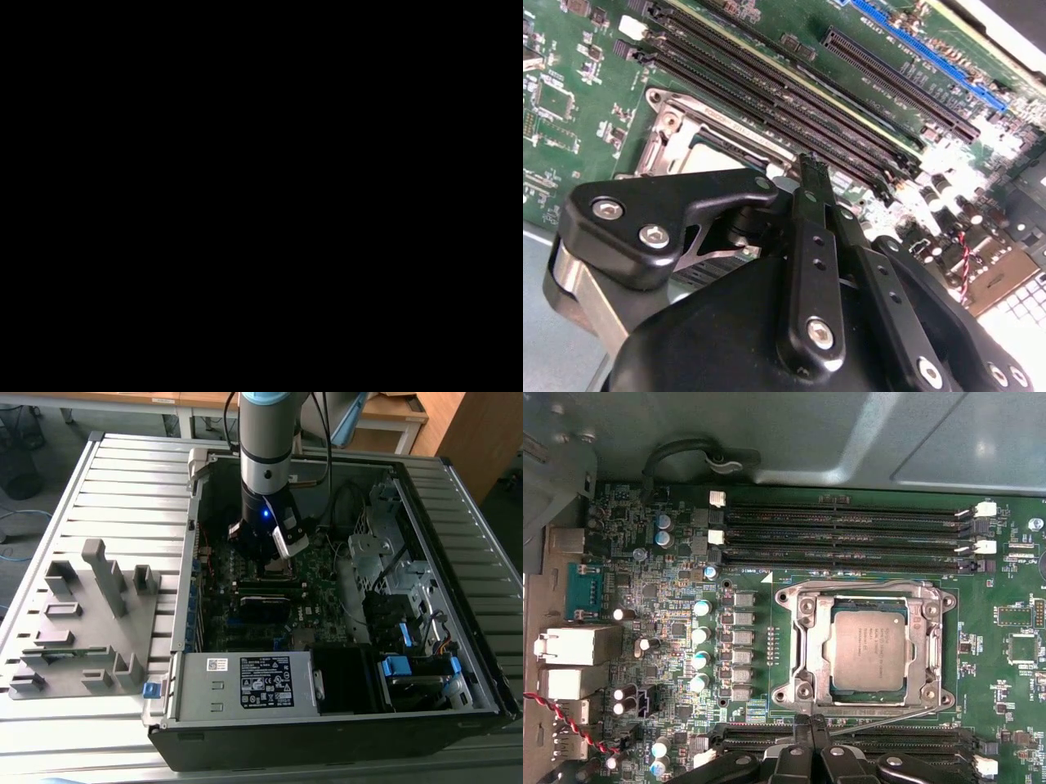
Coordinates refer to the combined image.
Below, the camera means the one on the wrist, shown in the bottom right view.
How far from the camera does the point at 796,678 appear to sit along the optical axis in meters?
0.176

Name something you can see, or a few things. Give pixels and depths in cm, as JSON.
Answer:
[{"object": "dark green circuit board", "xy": [671, 595], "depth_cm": 18.2}]

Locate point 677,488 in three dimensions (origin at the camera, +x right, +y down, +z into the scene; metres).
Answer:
(-0.061, -0.059, 0.184)

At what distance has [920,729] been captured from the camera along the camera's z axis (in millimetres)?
179

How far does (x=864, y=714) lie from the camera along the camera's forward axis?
0.589ft

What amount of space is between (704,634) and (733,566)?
4.1cm

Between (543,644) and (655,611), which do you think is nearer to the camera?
(543,644)

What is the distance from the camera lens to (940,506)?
185mm

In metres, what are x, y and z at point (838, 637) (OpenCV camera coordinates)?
(0.029, 0.025, 0.175)

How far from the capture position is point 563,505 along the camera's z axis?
0.132 metres

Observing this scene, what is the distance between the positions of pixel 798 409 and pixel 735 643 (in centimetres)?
11.5

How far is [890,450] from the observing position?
0.142 meters

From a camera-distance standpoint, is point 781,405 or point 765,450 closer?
point 781,405

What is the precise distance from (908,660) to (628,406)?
175 mm

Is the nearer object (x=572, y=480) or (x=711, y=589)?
(x=572, y=480)

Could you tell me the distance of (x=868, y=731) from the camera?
7.01 inches

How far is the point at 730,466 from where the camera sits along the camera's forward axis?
0.534ft

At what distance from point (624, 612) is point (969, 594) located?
192 mm
